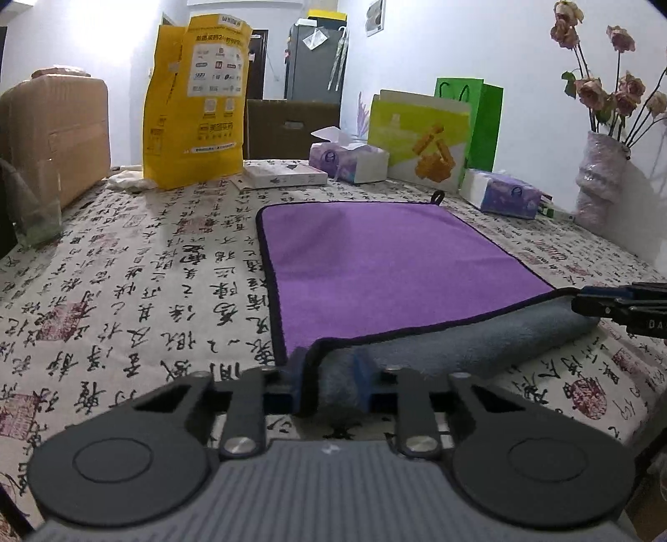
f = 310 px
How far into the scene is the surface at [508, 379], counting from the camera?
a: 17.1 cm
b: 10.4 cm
a
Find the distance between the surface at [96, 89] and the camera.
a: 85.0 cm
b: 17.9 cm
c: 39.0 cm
c
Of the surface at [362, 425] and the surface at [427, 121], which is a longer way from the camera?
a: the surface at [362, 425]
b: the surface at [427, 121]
b
